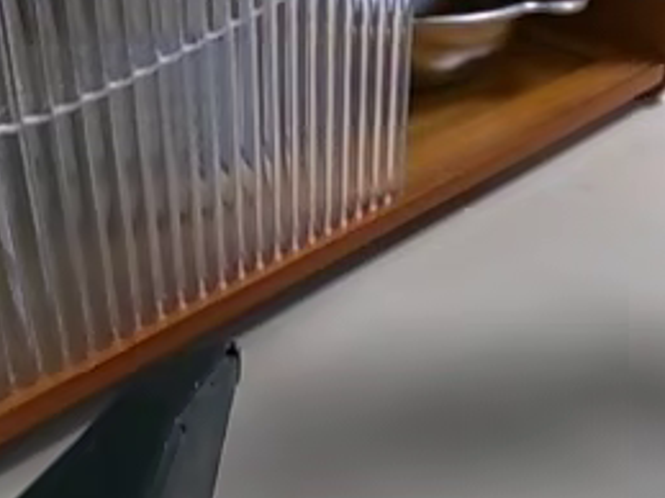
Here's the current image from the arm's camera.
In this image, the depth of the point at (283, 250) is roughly 32.3cm.
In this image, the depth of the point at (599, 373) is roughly 30.6cm.
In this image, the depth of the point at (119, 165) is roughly 26.4cm.
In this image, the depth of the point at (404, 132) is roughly 34.7cm.
